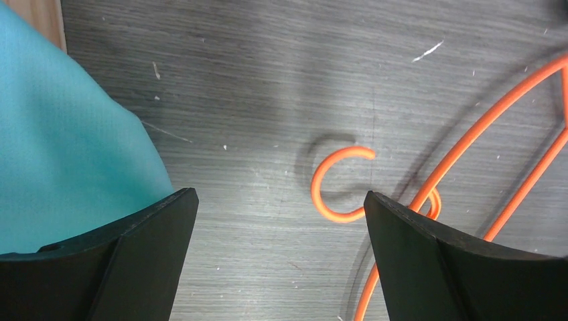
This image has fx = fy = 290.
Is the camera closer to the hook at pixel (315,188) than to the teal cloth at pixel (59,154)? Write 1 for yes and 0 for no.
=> 0
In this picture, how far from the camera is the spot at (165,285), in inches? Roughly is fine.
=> Approximately 4 in.
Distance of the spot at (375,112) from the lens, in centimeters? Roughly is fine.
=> Maybe 22 cm.
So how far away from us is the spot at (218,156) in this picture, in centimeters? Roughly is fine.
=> About 21 cm.
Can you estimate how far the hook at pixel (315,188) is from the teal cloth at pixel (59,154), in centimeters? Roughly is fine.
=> About 15 cm.
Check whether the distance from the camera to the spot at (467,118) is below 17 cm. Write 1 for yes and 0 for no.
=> 0
